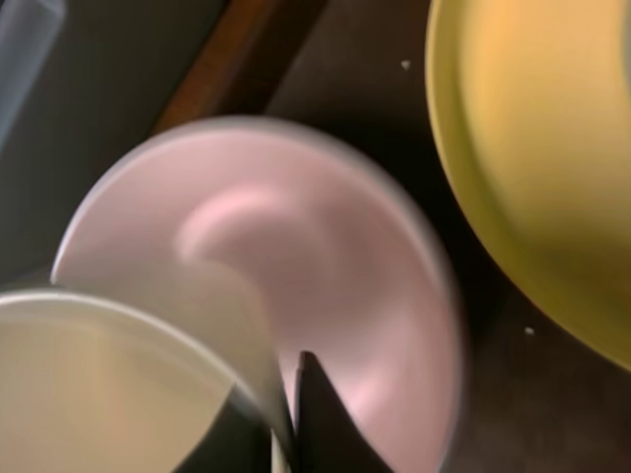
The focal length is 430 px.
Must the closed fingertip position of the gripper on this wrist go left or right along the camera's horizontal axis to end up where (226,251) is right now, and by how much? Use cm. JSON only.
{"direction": "left", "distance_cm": 2.3}

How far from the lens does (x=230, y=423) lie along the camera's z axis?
0.063 m

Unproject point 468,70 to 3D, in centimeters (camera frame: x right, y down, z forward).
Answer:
(4.7, -5.1, 13.5)

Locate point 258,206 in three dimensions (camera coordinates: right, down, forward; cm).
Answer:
(-2.0, -1.0, 14.8)

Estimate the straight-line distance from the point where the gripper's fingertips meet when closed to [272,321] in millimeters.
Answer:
58

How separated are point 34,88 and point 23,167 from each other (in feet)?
0.090

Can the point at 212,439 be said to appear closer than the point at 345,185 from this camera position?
Yes

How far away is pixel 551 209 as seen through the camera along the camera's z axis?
136mm

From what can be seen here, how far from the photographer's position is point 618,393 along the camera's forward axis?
136mm

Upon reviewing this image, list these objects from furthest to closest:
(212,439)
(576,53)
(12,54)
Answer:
(576,53) > (12,54) > (212,439)

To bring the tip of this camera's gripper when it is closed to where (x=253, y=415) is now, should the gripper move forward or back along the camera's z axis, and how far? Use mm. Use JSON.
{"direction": "back", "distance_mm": 29}

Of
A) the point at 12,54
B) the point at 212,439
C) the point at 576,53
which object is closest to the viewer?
the point at 212,439

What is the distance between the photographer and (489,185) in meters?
0.137

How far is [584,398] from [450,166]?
0.083 m

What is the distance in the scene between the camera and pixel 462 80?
135 millimetres

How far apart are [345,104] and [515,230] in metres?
0.069

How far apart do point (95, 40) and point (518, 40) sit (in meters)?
0.129

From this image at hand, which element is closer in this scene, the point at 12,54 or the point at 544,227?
the point at 12,54

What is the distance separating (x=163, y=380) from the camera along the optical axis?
119mm

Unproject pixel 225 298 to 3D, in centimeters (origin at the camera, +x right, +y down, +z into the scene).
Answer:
(-3.2, 2.2, 14.9)

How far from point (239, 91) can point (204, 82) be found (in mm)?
16

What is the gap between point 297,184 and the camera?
14.1 centimetres

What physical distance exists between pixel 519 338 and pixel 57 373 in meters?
0.139

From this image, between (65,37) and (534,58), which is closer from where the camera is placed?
(65,37)

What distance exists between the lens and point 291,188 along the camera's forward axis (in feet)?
0.468

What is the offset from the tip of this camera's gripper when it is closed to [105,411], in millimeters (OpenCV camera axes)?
(-48, 14, 18)

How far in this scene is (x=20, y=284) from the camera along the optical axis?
6.18 inches
